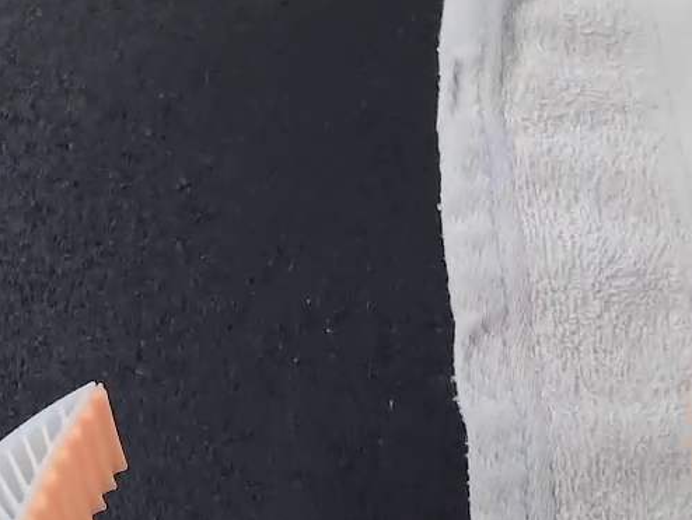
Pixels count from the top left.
Prompt: what is distance of pixel (475, 180) to the camera
Response: roughly 19.1 cm

Prompt: the camera and pixel (586, 477) more than 9 cm apart? Return a boolean.
Response: true

Prompt: Checking: how far is pixel (324, 299) from my camera right now?
Response: roughly 18.1 cm

Prompt: Please tell me the depth of pixel (500, 408) as seen from the camera.
Response: roughly 16.9 cm

Prompt: Pixel (447, 495) vs pixel (614, 145): is the first one nearer the camera? Return a boolean.
Response: true

Prompt: Give the depth of pixel (412, 395) relative to the camera.
Response: roughly 17.1 cm

Prompt: Let me check the distance from pixel (614, 145) to pixel (586, 477).
Response: roughly 8.9 cm

